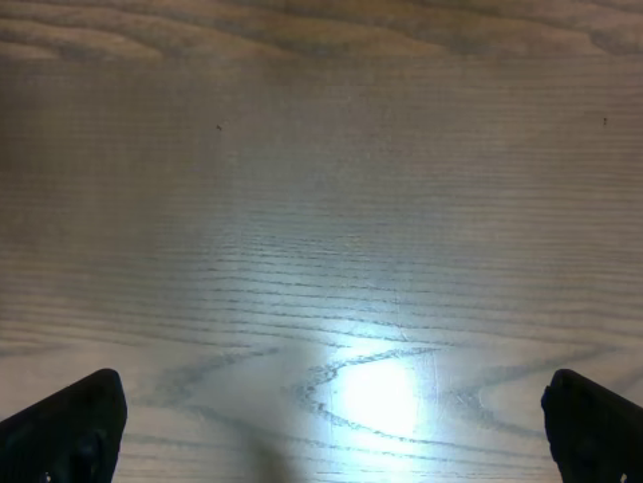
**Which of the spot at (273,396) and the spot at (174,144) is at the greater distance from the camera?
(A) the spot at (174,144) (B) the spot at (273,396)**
(B) the spot at (273,396)

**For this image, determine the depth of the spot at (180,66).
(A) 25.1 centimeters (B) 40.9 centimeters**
(A) 25.1 centimeters

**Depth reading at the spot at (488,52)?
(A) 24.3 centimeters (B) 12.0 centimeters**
(A) 24.3 centimeters

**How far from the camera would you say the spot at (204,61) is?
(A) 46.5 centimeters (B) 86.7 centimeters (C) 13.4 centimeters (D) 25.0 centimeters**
(D) 25.0 centimeters

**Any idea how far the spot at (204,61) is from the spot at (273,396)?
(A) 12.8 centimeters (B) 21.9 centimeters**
(B) 21.9 centimeters

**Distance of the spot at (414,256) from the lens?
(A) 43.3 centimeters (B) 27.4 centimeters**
(B) 27.4 centimeters

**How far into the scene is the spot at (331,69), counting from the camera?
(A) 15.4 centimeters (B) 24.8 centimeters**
(B) 24.8 centimeters

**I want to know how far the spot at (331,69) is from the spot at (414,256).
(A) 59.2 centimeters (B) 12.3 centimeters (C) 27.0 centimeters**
(B) 12.3 centimeters

